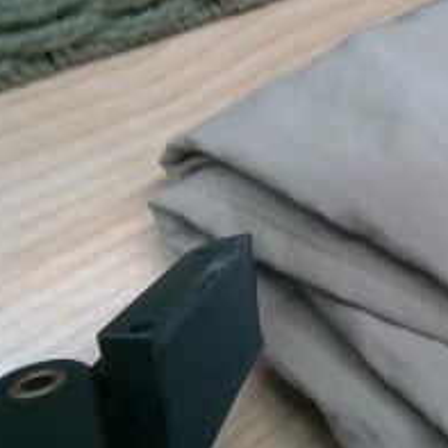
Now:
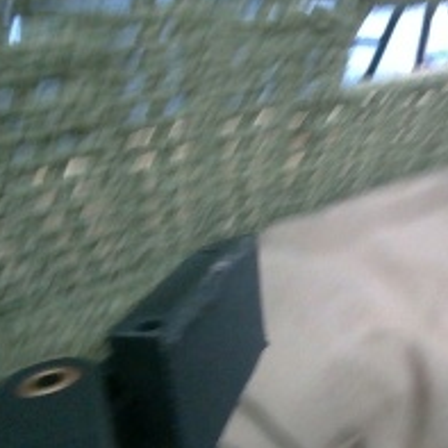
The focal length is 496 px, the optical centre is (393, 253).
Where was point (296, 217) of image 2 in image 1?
out of view
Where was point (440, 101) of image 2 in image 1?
out of view
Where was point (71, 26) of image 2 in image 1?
out of view
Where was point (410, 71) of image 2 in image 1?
out of view
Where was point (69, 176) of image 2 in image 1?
out of view
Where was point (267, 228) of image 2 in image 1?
out of view
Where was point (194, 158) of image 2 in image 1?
out of view
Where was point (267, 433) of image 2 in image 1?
out of view
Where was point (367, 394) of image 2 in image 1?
out of view
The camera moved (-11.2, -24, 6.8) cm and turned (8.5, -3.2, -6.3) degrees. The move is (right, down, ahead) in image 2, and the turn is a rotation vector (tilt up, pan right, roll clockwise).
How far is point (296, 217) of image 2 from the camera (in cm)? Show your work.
Same point in image 1: out of view, so can't triangulate
Depth ≈ 22.0 cm
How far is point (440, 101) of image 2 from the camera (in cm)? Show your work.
Same point in image 1: out of view, so can't triangulate
Depth ≈ 21.0 cm
